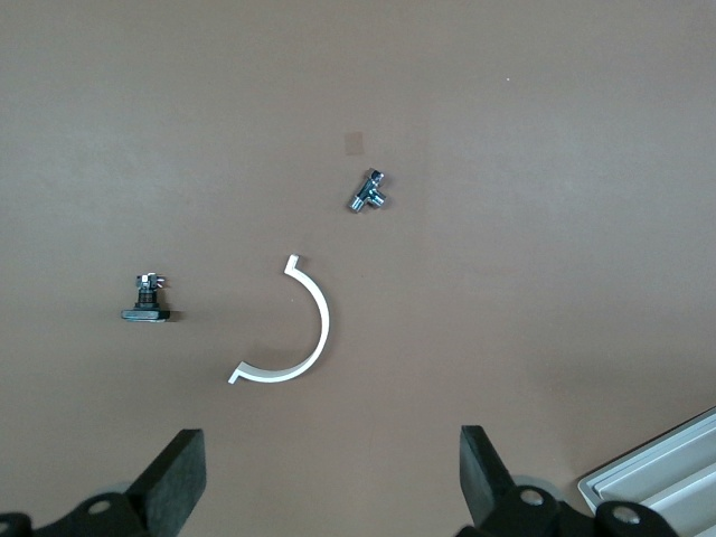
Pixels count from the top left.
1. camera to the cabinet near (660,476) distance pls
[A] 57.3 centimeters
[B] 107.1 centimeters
[A]
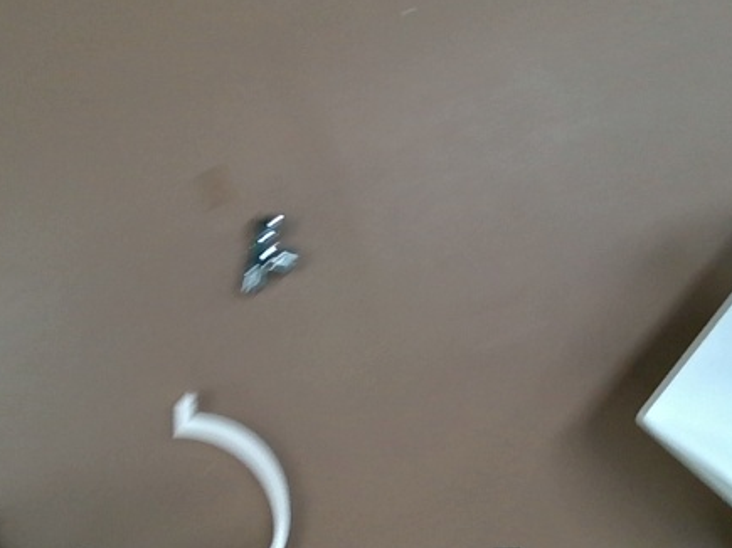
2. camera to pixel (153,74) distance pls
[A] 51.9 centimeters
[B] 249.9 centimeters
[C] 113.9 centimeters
[A]
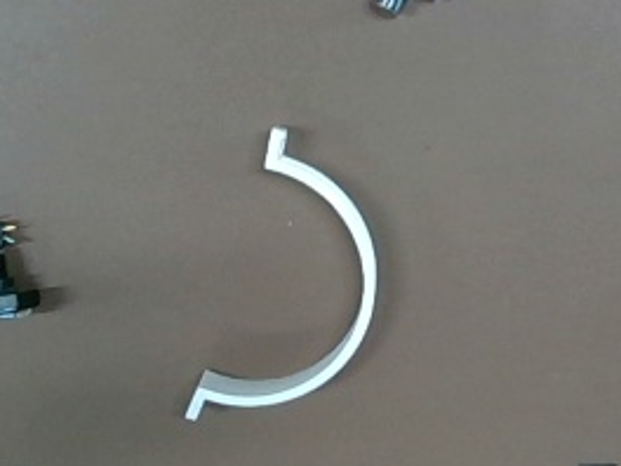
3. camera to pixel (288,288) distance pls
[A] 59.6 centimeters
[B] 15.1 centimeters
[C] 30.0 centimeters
[A]
